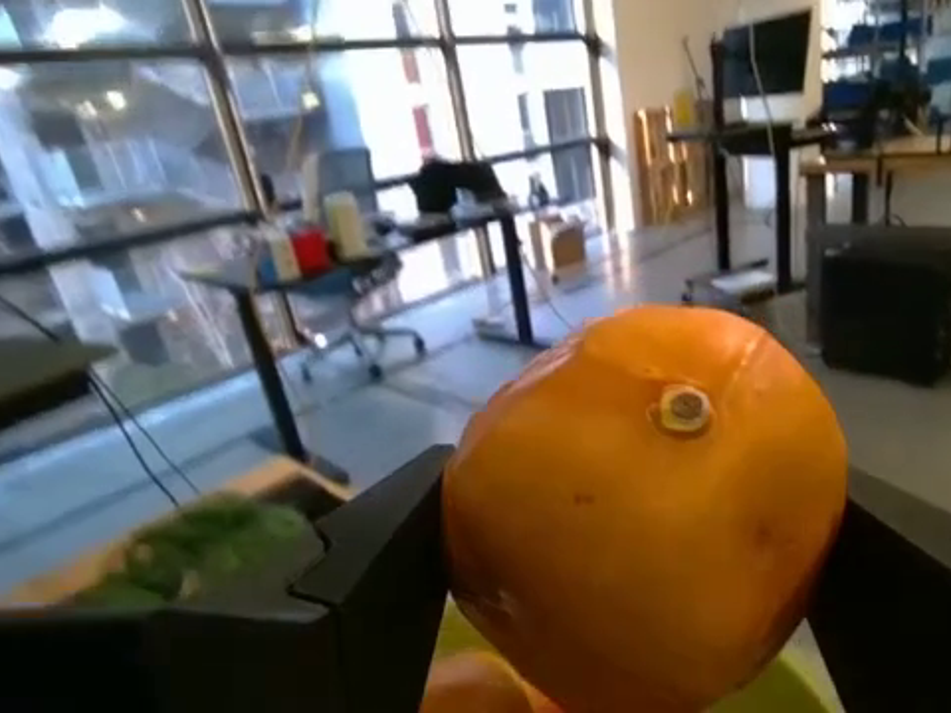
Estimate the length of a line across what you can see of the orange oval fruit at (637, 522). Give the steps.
Physical span ≈ 5.5 cm
Opposite edges: (505, 655), (798, 362)
Apparent span = √((798 - 505)² + (655 - 362)²) = 414 px
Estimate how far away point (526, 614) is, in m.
0.08
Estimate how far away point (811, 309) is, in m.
2.98
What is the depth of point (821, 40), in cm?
291.2
